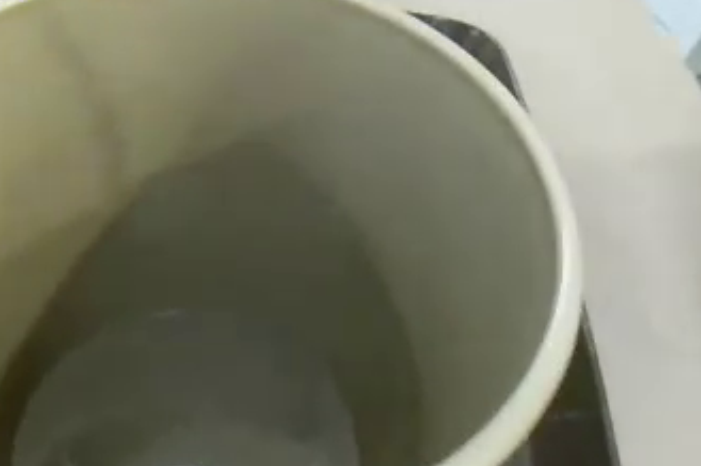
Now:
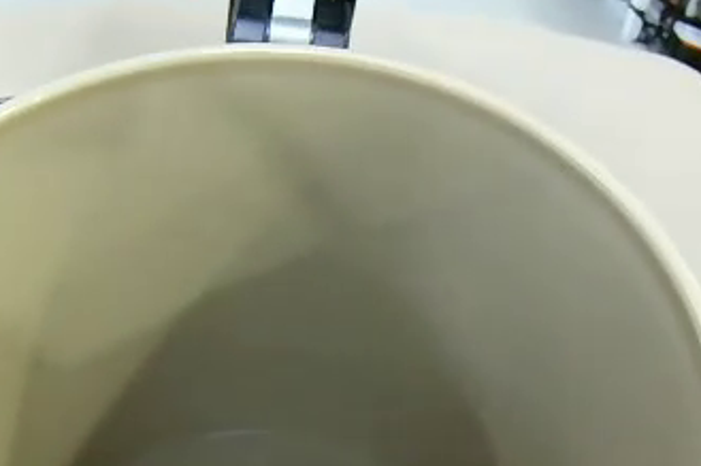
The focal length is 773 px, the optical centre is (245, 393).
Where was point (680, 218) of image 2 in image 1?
[590, 91]
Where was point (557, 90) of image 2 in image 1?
out of view
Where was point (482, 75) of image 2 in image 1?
out of view
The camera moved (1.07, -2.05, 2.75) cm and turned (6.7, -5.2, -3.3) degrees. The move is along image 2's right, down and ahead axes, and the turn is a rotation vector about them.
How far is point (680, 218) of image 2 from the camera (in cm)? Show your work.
Same point in image 1: (590, 91)
Lens distortion: too large to triangulate
Depth by eye ≈ 31.9 cm
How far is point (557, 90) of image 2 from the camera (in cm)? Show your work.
Same point in image 1: out of view, so can't triangulate
Depth by eye ≈ 37.7 cm
